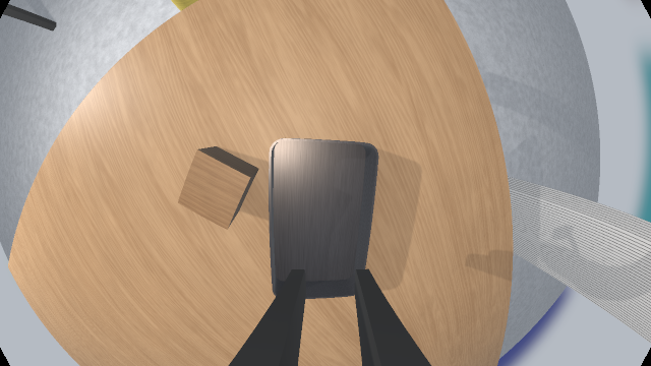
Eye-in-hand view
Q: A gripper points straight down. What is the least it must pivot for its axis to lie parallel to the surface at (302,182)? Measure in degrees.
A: 90 degrees.
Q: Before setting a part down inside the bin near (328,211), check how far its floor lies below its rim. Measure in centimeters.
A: 2.4 centimetres.
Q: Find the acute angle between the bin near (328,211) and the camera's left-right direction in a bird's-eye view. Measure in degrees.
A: 87 degrees.
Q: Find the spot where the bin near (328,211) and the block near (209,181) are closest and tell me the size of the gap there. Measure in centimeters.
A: 1.0 centimetres.
